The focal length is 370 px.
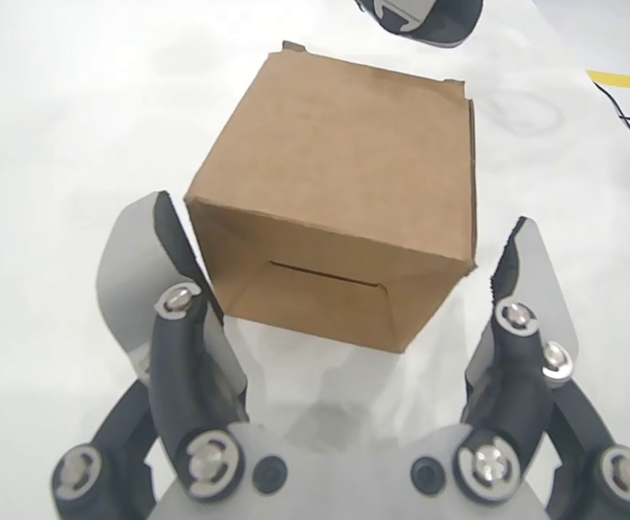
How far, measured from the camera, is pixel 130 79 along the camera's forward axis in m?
0.250

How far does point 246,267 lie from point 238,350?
4.9cm

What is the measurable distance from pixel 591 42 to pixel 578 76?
180.1 centimetres

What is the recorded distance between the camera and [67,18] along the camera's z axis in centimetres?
28.4

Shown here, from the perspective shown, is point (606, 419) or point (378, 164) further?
point (606, 419)

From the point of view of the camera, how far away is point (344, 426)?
5.87 inches

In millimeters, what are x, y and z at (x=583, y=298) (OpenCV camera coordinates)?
(141, 22, 183)

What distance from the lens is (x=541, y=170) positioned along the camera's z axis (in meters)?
0.232

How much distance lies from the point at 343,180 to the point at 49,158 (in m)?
0.189

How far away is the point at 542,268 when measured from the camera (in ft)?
0.325

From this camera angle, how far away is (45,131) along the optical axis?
0.220m

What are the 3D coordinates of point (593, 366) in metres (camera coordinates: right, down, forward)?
(0.130, 0.051, 0.165)

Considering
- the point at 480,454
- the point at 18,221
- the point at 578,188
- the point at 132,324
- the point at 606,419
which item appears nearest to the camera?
the point at 480,454

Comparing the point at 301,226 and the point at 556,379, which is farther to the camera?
the point at 301,226

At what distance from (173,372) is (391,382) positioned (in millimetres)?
103

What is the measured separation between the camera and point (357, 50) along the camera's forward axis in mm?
288

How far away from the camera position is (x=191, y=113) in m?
0.236

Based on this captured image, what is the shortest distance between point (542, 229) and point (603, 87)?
1655 mm

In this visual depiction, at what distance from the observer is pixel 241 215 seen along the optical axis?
103 mm

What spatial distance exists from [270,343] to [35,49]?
28.0 cm

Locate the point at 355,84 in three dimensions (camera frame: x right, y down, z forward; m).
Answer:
(0.015, -0.066, 0.132)

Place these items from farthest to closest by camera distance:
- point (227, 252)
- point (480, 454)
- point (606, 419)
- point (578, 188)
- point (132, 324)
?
point (578, 188)
point (606, 419)
point (227, 252)
point (132, 324)
point (480, 454)

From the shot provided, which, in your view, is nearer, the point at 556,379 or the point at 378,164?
the point at 556,379
